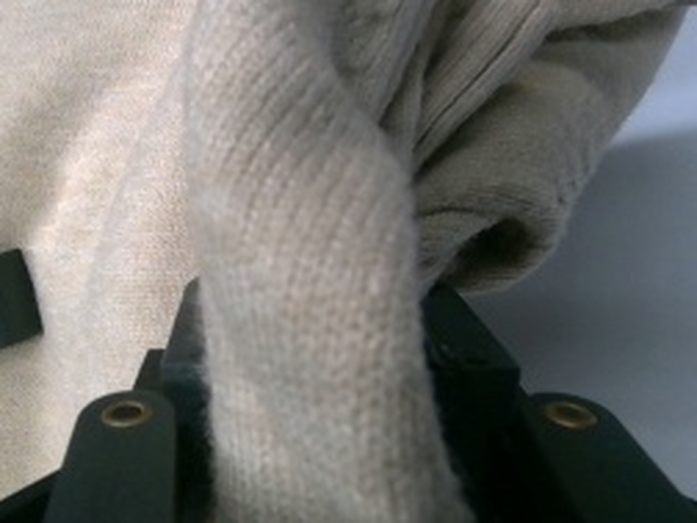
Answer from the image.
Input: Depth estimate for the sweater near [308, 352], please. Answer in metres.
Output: 0.063 metres.
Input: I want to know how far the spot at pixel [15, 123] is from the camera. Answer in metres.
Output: 0.155 metres.
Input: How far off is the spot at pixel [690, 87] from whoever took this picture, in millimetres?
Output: 222 millimetres.
